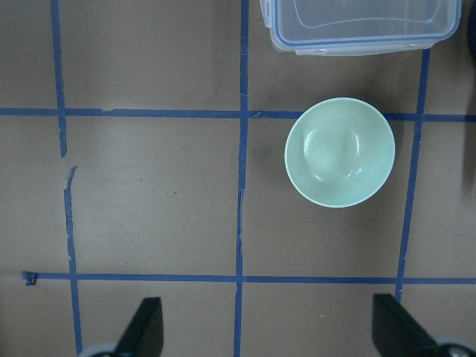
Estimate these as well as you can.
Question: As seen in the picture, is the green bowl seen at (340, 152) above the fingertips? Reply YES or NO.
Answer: YES.

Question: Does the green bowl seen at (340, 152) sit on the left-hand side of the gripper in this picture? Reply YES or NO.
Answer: NO

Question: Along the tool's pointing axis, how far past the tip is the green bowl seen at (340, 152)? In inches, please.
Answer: Roughly 12.7 in.

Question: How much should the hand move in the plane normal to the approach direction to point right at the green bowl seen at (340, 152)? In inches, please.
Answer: 4.9 in to the right and 2.3 in up.

